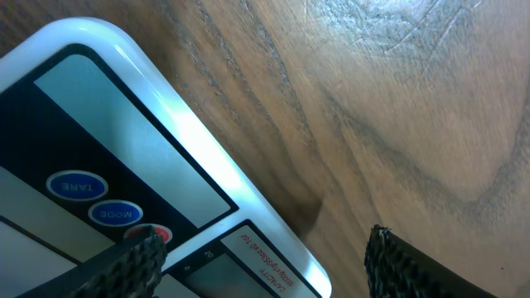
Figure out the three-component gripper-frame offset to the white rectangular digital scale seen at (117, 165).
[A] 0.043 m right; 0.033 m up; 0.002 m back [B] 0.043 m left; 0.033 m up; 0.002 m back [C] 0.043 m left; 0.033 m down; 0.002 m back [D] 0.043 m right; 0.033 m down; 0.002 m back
B
